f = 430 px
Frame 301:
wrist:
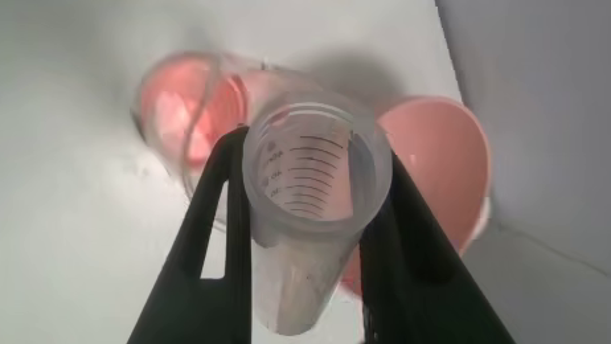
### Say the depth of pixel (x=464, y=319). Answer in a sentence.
Seen from the camera, pixel (x=464, y=319) lies at a depth of 7.5 cm.

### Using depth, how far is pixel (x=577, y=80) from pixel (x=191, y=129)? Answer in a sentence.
distance from pixel (x=577, y=80) to pixel (x=191, y=129) is roughly 26.2 cm

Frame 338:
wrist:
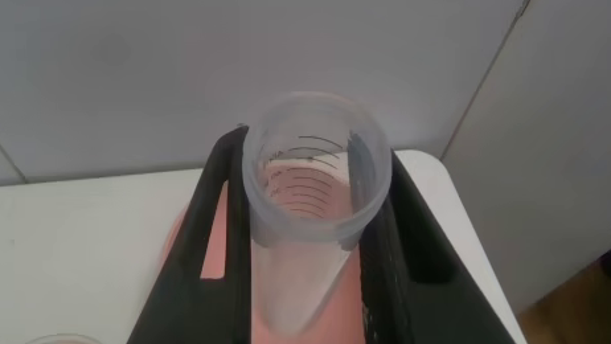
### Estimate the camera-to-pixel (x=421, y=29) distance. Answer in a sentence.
The distance from the camera to pixel (x=421, y=29) is 31.1 cm.

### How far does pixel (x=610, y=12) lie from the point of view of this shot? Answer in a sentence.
In camera coordinates, pixel (x=610, y=12) has a depth of 32.7 cm.

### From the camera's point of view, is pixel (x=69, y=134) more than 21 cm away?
yes

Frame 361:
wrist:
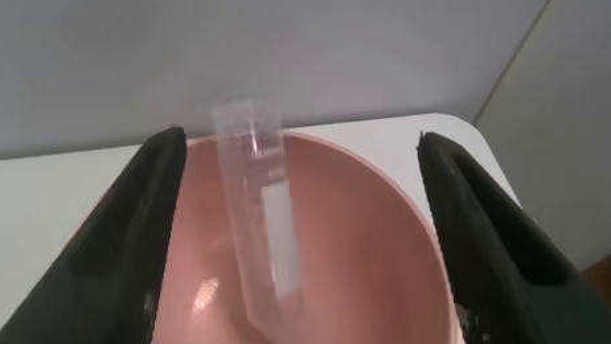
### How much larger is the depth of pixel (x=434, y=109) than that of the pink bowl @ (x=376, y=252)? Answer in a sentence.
Relative to the camera, pixel (x=434, y=109) is deeper than the pink bowl @ (x=376, y=252) by 11.2 cm.

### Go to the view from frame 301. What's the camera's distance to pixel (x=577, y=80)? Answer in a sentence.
The distance from the camera to pixel (x=577, y=80) is 30.6 cm.

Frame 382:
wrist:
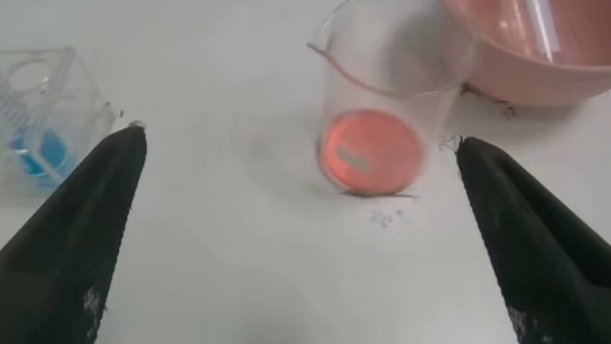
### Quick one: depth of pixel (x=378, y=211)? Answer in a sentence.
From where the picture was taken, pixel (x=378, y=211) is about 29.0 cm away.

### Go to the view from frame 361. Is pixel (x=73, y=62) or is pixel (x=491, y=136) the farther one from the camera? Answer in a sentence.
Comparing how far pixel (x=73, y=62) and pixel (x=491, y=136) are from the camera, the farther is pixel (x=491, y=136).

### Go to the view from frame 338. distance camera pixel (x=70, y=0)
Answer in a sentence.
The estimated depth of pixel (x=70, y=0) from the camera is 24.3 cm.

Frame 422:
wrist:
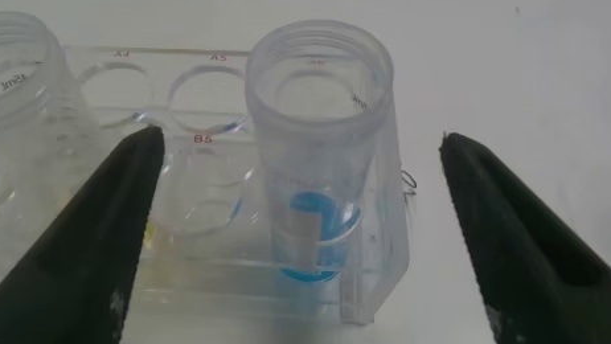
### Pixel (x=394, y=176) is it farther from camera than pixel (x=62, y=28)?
no

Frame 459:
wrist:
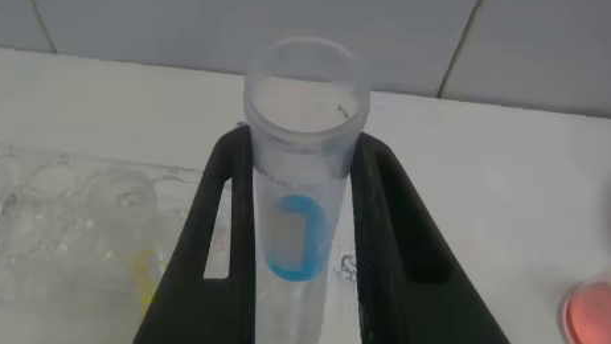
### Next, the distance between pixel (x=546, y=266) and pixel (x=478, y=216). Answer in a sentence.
From pixel (x=546, y=266) to pixel (x=478, y=216) it is 5.7 cm.

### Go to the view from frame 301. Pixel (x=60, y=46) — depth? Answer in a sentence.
Pixel (x=60, y=46) has a depth from the camera of 22.4 cm.

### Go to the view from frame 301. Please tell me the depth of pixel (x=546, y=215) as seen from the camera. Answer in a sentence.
The camera is separated from pixel (x=546, y=215) by 42.0 cm.

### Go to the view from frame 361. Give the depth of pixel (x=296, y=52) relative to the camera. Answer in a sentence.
From where the picture was taken, pixel (x=296, y=52) is about 24.9 cm away.

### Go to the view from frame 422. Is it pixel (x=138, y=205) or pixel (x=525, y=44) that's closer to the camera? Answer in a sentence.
Measured from the camera, the closer of pixel (x=138, y=205) and pixel (x=525, y=44) is pixel (x=138, y=205).

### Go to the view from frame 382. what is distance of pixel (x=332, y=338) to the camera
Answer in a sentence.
Measured from the camera, pixel (x=332, y=338) is 24.8 cm away.

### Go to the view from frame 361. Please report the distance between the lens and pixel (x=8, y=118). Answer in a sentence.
Measured from the camera, pixel (x=8, y=118) is 24.5 cm away.

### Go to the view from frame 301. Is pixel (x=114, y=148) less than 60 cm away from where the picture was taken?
yes

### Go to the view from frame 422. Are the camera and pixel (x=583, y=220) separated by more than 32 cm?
no

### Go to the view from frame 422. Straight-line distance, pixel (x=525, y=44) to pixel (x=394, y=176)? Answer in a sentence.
The real-world distance between pixel (x=525, y=44) and pixel (x=394, y=176) is approximately 13.2 cm.

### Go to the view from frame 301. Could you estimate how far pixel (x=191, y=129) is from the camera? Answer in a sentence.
Pixel (x=191, y=129) sits 27.3 cm from the camera.

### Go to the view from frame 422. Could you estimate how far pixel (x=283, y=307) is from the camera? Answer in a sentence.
The camera sees pixel (x=283, y=307) at a depth of 18.2 cm.

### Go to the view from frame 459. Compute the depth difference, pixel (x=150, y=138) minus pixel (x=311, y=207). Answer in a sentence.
Depth-wise, pixel (x=150, y=138) exceeds pixel (x=311, y=207) by 23.6 cm.

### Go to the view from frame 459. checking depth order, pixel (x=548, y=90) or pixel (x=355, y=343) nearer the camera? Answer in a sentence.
Between pixel (x=548, y=90) and pixel (x=355, y=343), the one more in the foreground is pixel (x=355, y=343).

